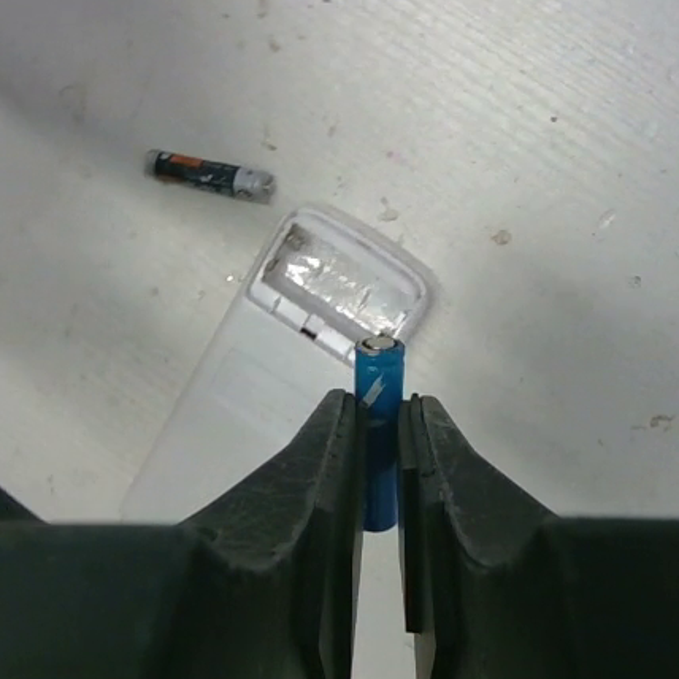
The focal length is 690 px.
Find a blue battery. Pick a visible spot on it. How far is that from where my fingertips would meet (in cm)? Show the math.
Where the fingertips would meet: at (380, 405), depth ≈ 14.9 cm
Blue battery: at (378, 354), depth ≈ 13.7 cm
Ahead = object depth - fingertip depth = 13.7 - 14.9 = -1.2 cm
Right of the fingertips ≈ 0.0 cm
Down from the fingertips ≈ -1.2 cm
Straight-line distance = √(ahead² + right² + down²) = √((-1.2)² + 0.0² + (-1.2)²) = 1.7 cm
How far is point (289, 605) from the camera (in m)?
0.05
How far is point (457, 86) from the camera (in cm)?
21.4
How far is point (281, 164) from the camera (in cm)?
22.8
